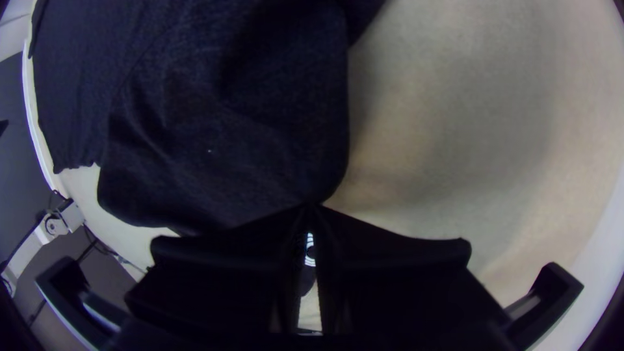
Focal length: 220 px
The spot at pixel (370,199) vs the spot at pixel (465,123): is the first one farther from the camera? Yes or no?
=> yes
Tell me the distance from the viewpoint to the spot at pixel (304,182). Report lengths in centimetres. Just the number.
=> 9.8
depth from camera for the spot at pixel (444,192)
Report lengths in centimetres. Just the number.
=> 8.8
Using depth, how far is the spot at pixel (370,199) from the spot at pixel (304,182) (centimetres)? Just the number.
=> 3.1
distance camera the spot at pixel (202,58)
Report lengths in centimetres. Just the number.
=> 7.8
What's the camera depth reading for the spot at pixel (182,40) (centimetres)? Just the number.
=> 7.5
